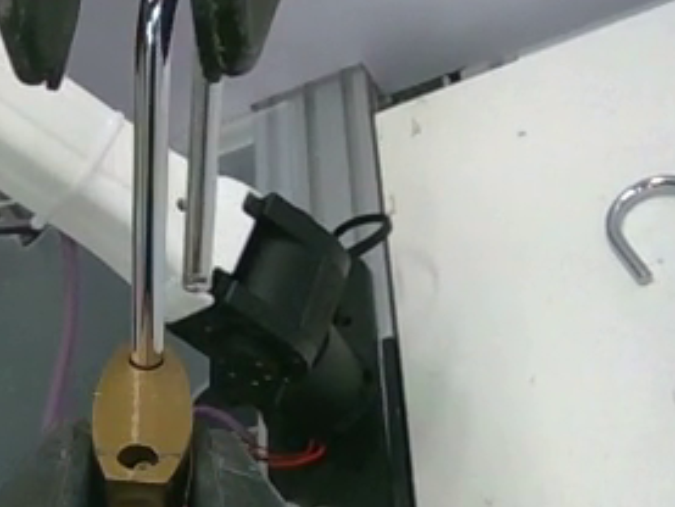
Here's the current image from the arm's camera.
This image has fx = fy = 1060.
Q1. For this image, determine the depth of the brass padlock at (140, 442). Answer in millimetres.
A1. 123 mm.

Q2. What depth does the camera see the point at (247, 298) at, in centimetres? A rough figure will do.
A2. 50 cm.

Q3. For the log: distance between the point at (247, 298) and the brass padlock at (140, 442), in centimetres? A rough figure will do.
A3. 38 cm.

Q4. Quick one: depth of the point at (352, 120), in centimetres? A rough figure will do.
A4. 78 cm.

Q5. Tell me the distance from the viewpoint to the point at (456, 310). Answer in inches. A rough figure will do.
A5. 25 in.

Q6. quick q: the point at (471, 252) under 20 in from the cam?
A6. No.

